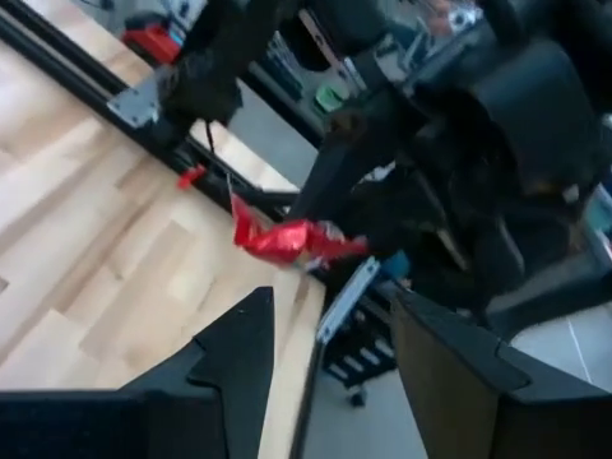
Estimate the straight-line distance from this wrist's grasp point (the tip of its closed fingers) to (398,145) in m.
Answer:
0.112

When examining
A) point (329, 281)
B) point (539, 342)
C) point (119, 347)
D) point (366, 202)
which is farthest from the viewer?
point (539, 342)

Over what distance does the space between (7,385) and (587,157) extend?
45.1 centimetres

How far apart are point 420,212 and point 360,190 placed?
31mm

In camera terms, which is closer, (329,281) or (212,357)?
(212,357)

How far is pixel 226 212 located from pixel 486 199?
1.629 feet

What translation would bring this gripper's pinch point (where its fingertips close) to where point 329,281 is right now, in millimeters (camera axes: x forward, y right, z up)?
(602, 32, -69)

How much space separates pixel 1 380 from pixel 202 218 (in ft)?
1.051

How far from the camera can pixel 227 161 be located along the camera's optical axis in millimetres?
716

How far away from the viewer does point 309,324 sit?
2.095ft

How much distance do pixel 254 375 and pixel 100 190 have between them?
519 mm

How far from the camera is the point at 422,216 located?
20.5 centimetres

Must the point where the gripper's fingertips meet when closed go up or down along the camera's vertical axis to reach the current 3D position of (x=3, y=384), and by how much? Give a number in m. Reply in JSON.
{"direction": "down", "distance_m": 0.116}

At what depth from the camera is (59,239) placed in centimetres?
45.3

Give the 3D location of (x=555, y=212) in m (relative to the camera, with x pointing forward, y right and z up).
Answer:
(0.204, 0.122, 0.008)

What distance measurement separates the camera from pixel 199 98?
0.553 m

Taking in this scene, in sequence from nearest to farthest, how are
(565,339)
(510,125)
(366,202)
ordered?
(510,125)
(366,202)
(565,339)

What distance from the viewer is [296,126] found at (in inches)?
36.32

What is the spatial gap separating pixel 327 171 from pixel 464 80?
7.4 cm

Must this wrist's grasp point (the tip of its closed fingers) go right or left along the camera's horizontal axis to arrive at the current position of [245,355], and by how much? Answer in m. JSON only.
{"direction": "left", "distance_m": 0.018}

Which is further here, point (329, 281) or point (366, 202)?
point (329, 281)

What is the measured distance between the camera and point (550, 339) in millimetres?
3718

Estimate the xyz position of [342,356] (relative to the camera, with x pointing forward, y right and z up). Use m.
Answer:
(0.812, 0.071, -0.250)

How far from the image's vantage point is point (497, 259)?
0.715 feet

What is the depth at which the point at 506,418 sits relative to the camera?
0.058 meters

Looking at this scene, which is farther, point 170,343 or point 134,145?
point 134,145

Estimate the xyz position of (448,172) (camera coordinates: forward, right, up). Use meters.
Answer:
(0.199, 0.068, 0.027)
